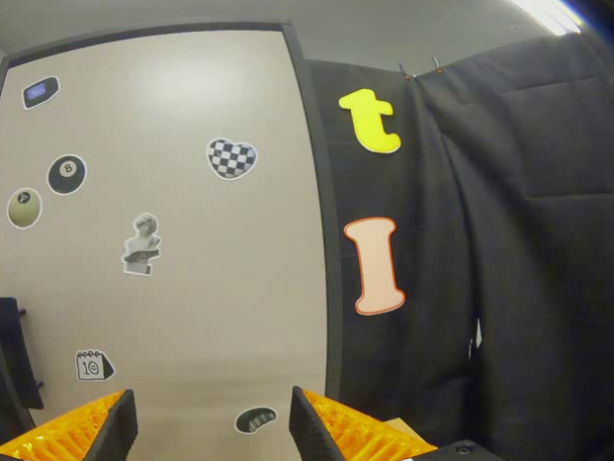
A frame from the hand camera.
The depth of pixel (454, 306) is 0.86 meters.
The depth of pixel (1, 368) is 0.18 meters.
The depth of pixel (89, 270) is 0.24 meters.
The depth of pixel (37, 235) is 0.23 meters.
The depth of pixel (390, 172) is 1.03 meters.
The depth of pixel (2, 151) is 0.22 meters.
